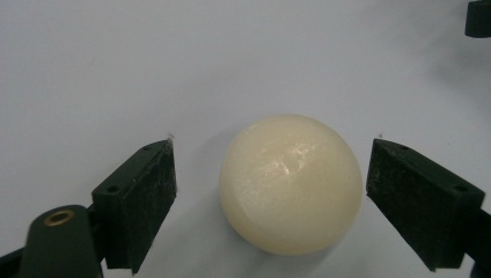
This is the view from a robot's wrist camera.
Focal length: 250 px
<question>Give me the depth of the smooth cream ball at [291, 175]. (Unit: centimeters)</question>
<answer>About 10.6 centimeters</answer>
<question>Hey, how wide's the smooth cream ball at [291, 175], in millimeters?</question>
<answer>About 58 millimeters</answer>
